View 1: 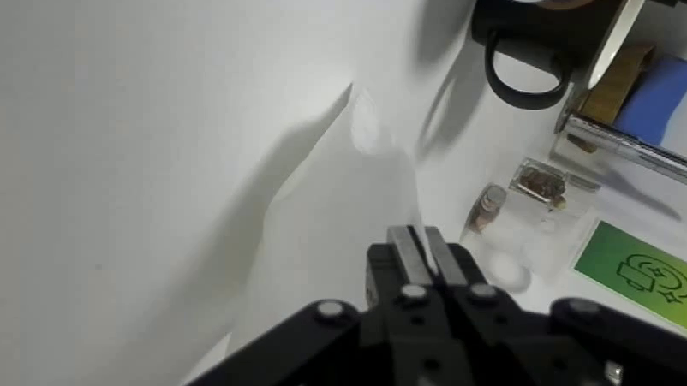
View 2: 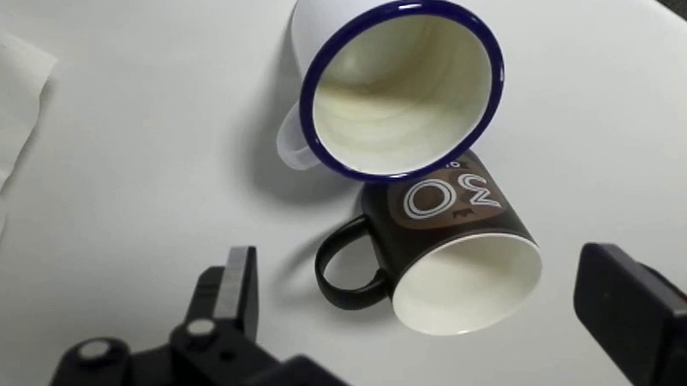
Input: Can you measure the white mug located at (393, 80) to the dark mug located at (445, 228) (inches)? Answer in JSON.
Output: {"answer_in": 3.5}
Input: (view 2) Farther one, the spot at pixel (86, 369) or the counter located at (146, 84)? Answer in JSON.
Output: {"answer": "counter located at (146, 84)"}
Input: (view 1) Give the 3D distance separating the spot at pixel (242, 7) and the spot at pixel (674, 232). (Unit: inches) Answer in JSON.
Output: {"answer_in": 42.8}
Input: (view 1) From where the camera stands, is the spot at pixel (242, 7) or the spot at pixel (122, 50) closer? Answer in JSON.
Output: {"answer": "spot at pixel (122, 50)"}
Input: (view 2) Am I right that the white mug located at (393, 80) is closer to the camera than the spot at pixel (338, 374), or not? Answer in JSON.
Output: {"answer": true}
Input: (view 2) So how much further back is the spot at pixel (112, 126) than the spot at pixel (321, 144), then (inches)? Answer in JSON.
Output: {"answer_in": 2.4}
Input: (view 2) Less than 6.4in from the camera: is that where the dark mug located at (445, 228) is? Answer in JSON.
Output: {"answer": false}
